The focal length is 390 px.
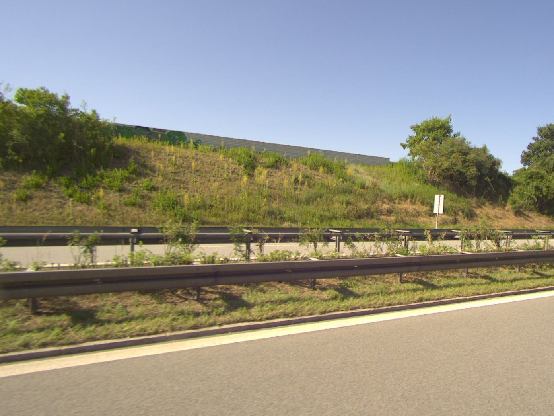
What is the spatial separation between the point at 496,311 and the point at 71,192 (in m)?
21.0

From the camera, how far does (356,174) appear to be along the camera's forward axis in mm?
31983

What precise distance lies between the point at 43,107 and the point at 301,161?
58.5 feet

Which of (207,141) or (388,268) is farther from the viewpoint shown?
(207,141)

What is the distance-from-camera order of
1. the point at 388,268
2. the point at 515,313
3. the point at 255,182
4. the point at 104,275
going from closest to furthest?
1. the point at 104,275
2. the point at 515,313
3. the point at 388,268
4. the point at 255,182

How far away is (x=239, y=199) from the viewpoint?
25.2m

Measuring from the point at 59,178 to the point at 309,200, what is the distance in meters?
14.7

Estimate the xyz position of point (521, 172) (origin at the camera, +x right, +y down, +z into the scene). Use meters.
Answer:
(27.85, -3.91, 42.28)

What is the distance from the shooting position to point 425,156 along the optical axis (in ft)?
118

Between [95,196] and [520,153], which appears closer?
[95,196]

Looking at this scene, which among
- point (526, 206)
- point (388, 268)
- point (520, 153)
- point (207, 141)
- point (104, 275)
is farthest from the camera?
point (520, 153)

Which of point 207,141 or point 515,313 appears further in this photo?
point 207,141

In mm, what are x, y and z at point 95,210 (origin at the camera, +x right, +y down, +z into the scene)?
(-9170, 129, 20925)

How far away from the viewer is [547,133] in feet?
181

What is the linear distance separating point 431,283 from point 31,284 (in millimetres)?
6457

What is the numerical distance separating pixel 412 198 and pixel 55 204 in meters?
25.5

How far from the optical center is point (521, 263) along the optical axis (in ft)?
32.2

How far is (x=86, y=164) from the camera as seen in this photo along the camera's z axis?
23613 mm

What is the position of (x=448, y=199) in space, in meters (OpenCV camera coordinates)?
(15.61, -0.75, 34.22)

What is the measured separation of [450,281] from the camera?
7.57 m

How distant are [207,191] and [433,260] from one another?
18938mm

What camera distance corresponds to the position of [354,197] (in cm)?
2897

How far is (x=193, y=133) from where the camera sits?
99.9 ft
